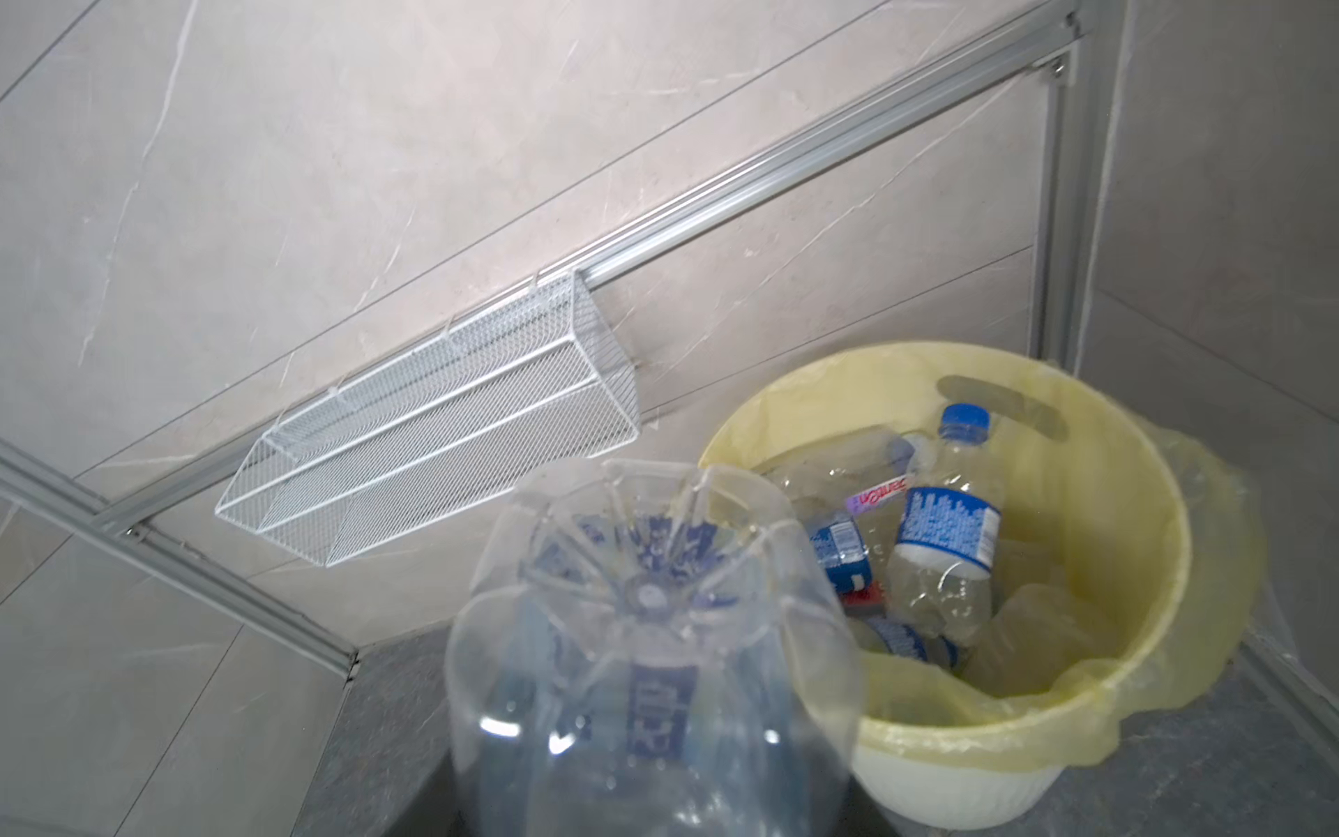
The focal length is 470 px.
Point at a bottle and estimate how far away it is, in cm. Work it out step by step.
Location: (936, 573)
Endpoints: (933, 635), (955, 404)
Size in pixels = √((955 - 933)² + (635 - 404)²) = 232 px
True size ≈ 16.1 cm
Distance = focal length × true size / size in pixels = 470 × 16.1 / 232 = 32.6 cm
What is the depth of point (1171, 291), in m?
0.39
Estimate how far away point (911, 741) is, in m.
0.21
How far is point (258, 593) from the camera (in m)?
0.79
